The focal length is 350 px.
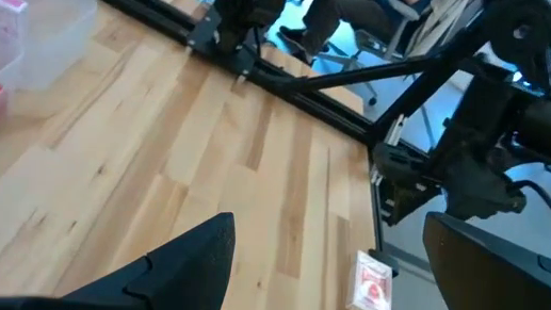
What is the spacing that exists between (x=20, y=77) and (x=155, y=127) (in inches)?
6.18

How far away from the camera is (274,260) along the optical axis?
0.46 metres

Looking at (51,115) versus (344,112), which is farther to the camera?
(344,112)

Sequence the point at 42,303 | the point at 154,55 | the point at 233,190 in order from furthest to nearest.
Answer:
1. the point at 154,55
2. the point at 233,190
3. the point at 42,303

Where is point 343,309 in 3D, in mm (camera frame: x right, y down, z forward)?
(93, 212, 458)

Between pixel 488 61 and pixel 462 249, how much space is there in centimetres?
34.3

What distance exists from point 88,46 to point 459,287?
0.59 metres

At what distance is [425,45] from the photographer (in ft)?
7.62

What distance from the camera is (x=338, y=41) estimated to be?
2.68 meters

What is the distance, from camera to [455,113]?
363 millimetres

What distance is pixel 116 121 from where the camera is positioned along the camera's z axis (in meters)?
0.48

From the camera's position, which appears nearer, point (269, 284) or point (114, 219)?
point (114, 219)

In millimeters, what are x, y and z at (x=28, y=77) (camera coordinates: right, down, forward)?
(-279, -88, 415)

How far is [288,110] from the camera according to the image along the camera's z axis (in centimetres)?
69.7

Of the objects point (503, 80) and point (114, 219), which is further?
point (114, 219)

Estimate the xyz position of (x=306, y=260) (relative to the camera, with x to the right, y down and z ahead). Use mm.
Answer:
(44, 150, 482)

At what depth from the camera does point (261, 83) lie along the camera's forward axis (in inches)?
27.22

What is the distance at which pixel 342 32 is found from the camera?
2644mm

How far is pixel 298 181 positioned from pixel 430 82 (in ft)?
1.03

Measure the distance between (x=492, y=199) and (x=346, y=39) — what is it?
8.319 ft

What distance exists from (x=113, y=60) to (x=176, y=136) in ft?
0.53

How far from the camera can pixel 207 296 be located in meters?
0.08

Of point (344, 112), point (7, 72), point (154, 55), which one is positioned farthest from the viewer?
point (344, 112)
